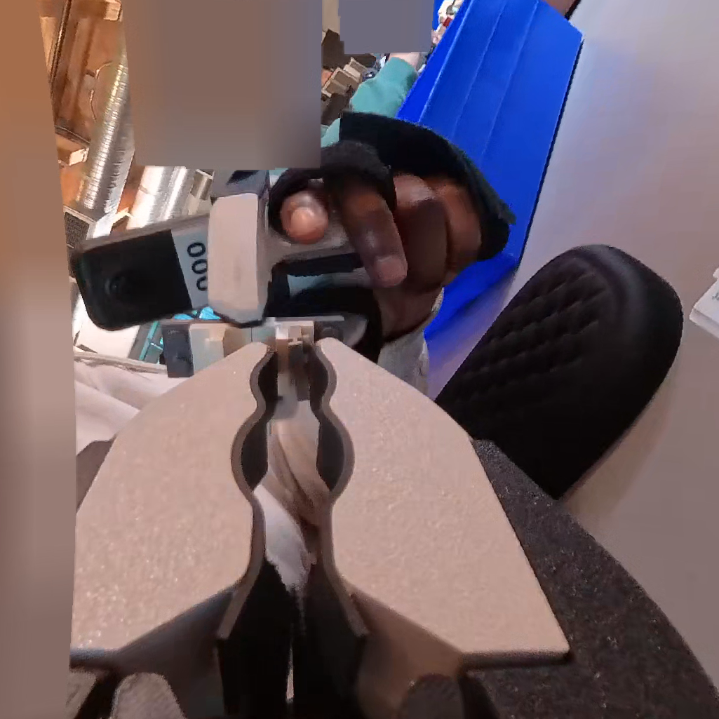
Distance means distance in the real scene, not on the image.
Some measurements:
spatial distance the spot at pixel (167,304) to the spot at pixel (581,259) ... 7.6 inches
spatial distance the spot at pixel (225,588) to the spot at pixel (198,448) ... 1.1 inches
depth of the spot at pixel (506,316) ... 12.3 inches
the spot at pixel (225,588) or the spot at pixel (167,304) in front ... the spot at pixel (225,588)
